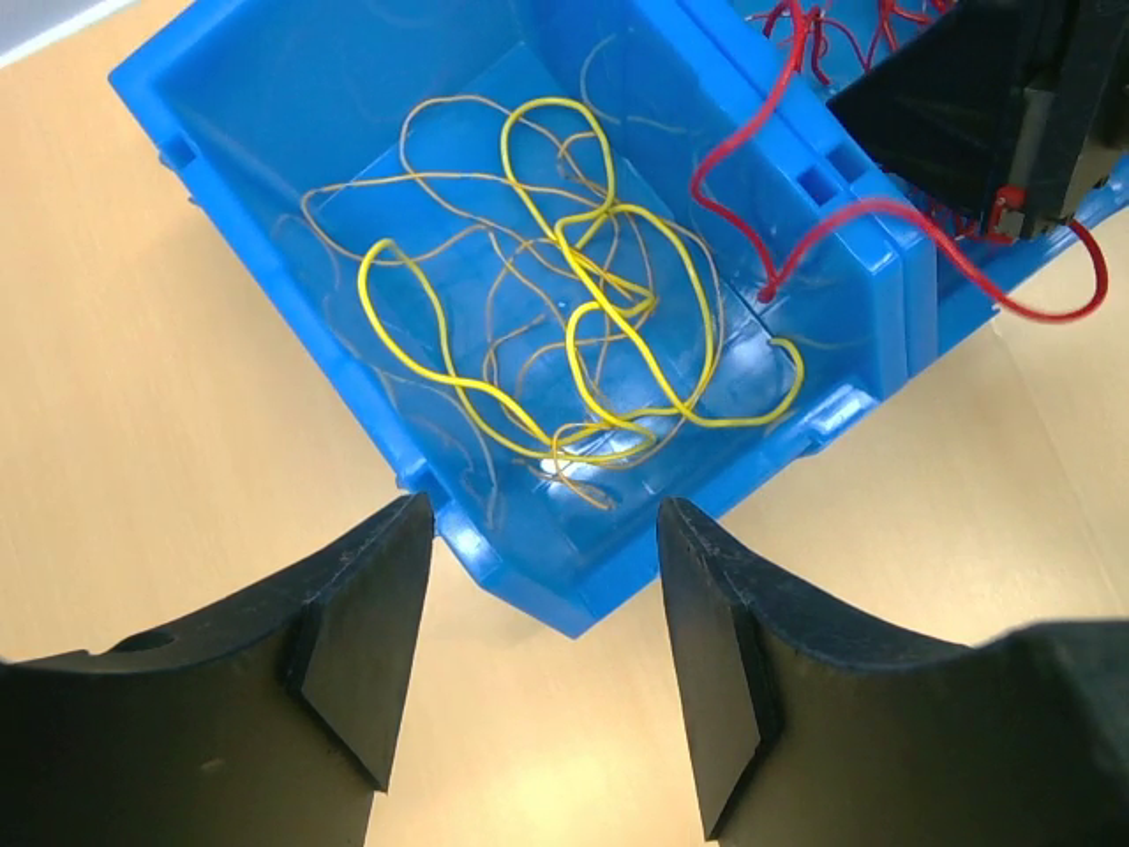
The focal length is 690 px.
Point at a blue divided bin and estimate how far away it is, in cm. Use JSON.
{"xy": [269, 101], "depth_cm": 25.0}
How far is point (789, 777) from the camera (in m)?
0.066
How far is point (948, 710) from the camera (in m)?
0.043
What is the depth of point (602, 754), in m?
0.304
